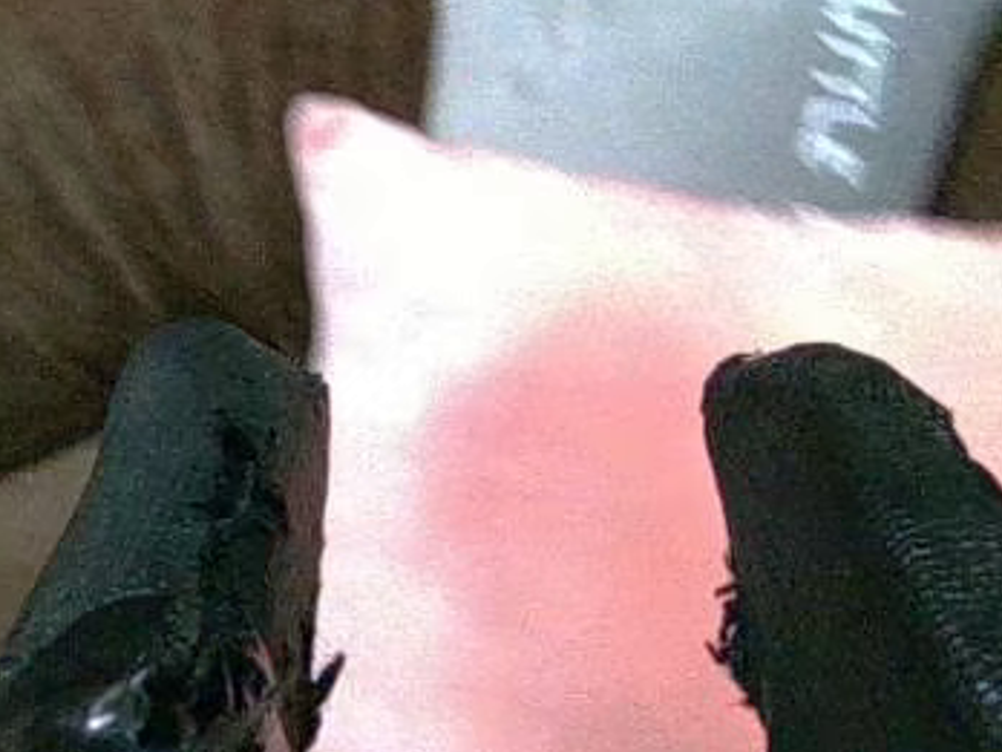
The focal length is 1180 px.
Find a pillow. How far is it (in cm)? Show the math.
Position in the image: (709, 70)
Opposite edges: (433, 69), (974, 69)
Size in pixels = 974 - 433 = 541 px
Actual size ≈ 24.3 cm
Distance from the camera = focal length · actual size / size in pixels = 1180 · 24.3 / 541 = 53.0 cm
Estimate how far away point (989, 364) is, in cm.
29.8
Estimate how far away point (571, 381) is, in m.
0.310
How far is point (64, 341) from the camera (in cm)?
75.9
